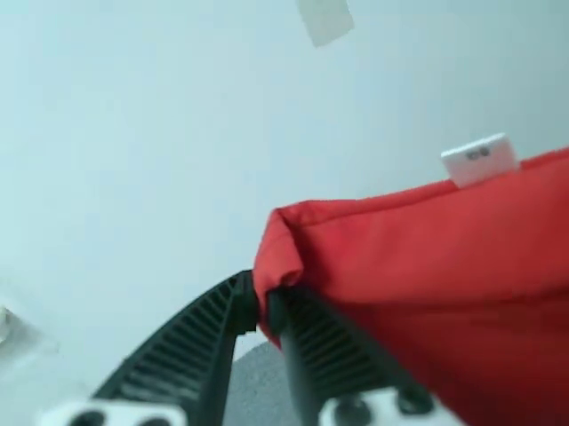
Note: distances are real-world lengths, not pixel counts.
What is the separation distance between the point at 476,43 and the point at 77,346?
2.261 feet

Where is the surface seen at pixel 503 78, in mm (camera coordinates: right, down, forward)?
(299, -184, 545)

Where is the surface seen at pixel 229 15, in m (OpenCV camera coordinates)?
(-0.063, -0.237, 0.479)

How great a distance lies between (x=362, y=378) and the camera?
8.4 centimetres

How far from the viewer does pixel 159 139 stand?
1.672 ft

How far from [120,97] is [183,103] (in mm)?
75

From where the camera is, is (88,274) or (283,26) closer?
(283,26)

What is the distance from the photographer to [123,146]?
0.509m

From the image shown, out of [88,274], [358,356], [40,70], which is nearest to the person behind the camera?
[358,356]

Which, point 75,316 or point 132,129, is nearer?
point 132,129

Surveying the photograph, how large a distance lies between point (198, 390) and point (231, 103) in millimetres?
468

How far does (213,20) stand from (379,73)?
21.7cm

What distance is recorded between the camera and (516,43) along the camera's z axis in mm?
526

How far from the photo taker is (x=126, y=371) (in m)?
0.086

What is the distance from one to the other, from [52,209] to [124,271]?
122 mm

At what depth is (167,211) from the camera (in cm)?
53.2

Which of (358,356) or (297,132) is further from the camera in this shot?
(297,132)

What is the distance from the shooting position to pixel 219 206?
21.36 inches

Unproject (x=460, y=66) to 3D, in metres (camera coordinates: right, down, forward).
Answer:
(0.232, -0.195, 0.528)

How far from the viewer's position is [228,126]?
1.702ft

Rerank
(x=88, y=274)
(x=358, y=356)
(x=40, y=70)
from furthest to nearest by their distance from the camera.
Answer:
1. (x=88, y=274)
2. (x=40, y=70)
3. (x=358, y=356)

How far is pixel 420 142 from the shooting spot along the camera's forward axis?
56.5cm

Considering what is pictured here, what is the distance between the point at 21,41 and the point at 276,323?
0.513 metres
